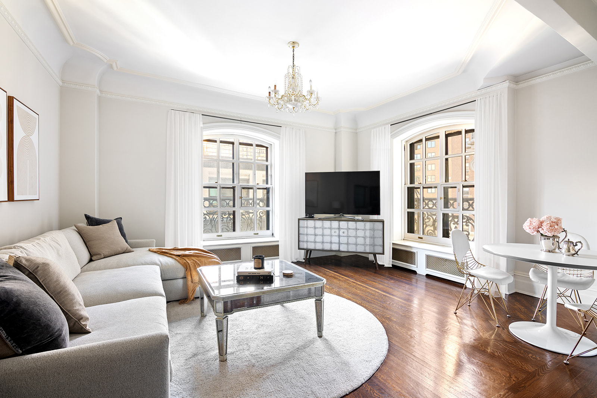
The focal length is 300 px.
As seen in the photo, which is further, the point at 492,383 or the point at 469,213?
the point at 469,213

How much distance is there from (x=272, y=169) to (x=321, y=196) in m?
1.04

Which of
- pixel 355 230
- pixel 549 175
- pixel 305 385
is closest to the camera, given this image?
pixel 305 385

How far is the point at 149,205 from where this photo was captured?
14.1 ft

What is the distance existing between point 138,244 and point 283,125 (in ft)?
9.97

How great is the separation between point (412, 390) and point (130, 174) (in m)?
4.15

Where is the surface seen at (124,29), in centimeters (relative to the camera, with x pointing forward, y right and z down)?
(295, -173, -168)

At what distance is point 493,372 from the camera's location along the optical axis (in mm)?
2002

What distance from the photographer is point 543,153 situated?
3402 millimetres

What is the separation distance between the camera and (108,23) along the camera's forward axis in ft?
9.39

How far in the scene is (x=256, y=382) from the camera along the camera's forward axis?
187 cm

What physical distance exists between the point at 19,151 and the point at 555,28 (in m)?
4.41

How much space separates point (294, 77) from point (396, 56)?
128 centimetres

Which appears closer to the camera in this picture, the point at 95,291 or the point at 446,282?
the point at 95,291

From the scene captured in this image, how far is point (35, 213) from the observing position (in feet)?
9.50

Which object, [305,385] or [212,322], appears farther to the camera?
[212,322]

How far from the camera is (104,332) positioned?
1582mm

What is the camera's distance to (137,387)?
4.14 ft

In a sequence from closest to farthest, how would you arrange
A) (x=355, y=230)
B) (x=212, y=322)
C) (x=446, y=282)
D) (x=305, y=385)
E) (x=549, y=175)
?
(x=305, y=385) < (x=212, y=322) < (x=549, y=175) < (x=446, y=282) < (x=355, y=230)

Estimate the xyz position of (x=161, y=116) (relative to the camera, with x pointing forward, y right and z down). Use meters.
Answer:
(4.39, -2.01, -1.21)

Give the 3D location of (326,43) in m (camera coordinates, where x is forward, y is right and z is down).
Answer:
(3.20, 0.30, -1.67)

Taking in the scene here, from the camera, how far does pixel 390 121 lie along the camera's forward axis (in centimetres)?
518

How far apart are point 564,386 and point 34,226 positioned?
175 inches
